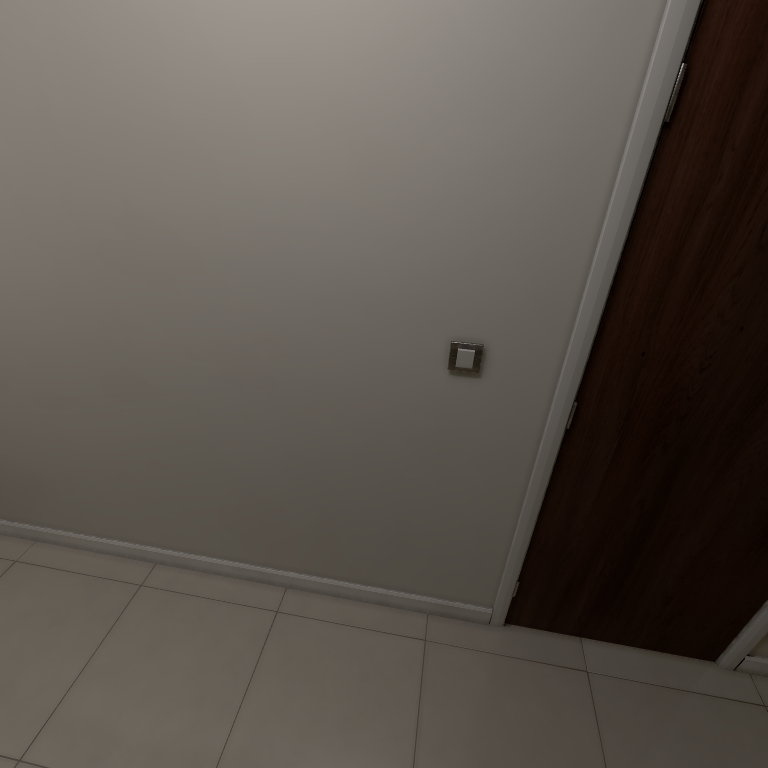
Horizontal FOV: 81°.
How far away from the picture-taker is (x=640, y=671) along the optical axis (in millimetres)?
1660

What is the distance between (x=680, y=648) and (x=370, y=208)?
192.6cm

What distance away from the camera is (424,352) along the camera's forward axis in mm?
1204

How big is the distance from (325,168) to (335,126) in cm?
8.7

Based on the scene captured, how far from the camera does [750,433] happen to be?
1167 mm

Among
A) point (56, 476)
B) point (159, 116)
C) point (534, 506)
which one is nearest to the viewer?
point (159, 116)

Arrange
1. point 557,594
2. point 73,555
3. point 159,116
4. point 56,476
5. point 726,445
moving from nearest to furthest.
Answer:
point 159,116
point 726,445
point 557,594
point 56,476
point 73,555

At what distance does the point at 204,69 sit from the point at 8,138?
1.853 ft

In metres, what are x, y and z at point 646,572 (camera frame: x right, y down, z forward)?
(0.883, 0.634, 1.500)

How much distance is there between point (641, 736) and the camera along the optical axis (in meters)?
1.488

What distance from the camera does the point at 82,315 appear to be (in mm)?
1338

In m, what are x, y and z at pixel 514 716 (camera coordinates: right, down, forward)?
(0.446, 1.137, 1.524)

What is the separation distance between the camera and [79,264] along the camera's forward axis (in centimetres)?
124.6

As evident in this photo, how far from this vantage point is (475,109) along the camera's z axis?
89.5cm

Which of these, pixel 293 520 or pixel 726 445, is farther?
pixel 293 520

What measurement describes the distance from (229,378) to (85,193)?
0.595 metres

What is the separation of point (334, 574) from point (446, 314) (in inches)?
47.97

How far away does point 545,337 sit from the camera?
3.684ft

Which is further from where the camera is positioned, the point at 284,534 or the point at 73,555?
the point at 73,555

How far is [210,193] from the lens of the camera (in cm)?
107.7

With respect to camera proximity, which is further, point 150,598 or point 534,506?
point 150,598

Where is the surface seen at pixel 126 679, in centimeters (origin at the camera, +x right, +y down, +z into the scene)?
(-91.4, 104.9, 158.2)

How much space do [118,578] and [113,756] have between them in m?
0.674
